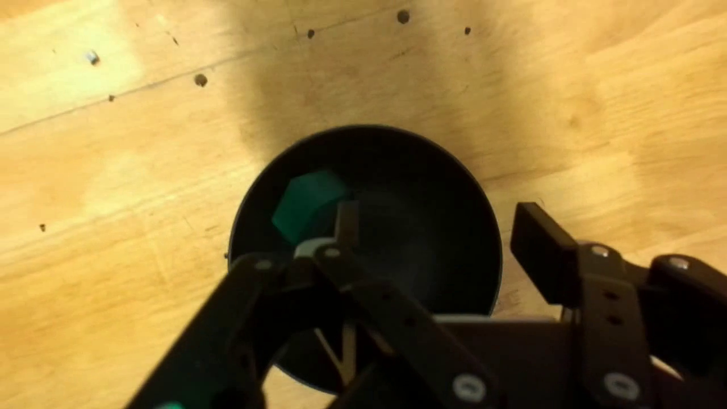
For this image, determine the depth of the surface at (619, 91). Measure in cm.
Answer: 34.9 cm
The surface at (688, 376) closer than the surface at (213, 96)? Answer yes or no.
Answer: yes
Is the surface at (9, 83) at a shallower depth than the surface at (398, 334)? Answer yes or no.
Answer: no
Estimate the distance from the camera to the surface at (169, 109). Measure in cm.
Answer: 34.4 cm
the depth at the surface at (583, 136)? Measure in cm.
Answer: 34.9 cm
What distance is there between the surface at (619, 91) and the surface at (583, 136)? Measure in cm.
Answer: 4.8 cm
